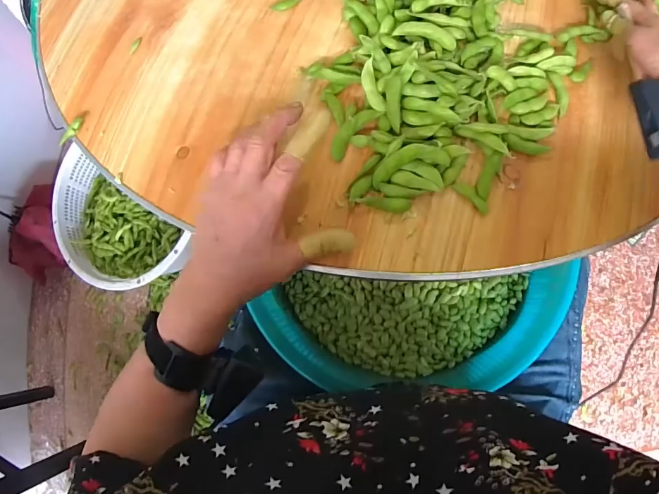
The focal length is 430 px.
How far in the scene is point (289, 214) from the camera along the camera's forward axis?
1.183 ft

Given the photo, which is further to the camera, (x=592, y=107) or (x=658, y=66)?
(x=592, y=107)

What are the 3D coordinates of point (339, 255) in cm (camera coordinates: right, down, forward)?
(0.8, 0.7, 34.8)

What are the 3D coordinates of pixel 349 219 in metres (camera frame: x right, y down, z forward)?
(0.017, -0.022, 0.358)

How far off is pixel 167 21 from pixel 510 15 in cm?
37.5

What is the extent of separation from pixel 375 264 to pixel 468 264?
78mm

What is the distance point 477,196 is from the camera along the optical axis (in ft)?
1.139

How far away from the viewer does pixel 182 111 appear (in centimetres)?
38.6

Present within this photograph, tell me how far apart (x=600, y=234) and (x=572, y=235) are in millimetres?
31

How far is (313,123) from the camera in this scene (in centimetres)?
31.0

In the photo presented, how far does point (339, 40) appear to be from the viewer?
384mm

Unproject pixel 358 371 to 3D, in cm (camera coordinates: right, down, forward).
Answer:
(3.2, 15.8, 53.5)

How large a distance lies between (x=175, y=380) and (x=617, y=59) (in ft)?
1.744

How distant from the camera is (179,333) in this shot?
0.319 metres

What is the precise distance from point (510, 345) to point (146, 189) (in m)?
0.444

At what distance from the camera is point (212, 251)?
1.047 feet

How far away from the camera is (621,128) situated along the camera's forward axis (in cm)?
34.9

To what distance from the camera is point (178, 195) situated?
37.5 centimetres

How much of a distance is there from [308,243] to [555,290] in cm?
33.5

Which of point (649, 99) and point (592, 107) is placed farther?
point (592, 107)
